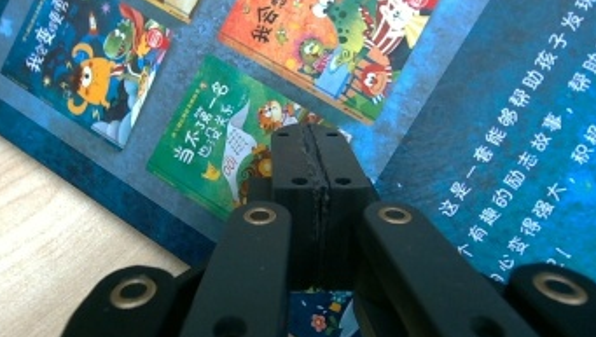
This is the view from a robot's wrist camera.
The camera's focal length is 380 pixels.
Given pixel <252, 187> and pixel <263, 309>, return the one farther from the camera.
Pixel <252, 187>.

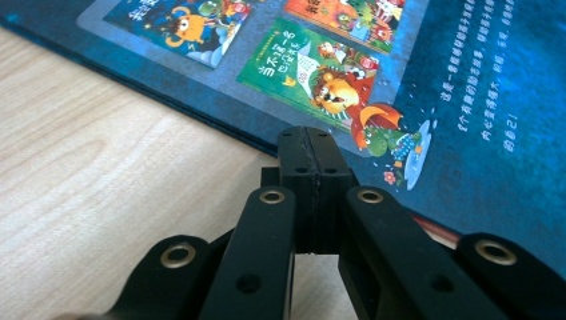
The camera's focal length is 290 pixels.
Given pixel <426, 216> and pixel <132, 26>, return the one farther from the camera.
Pixel <132, 26>.

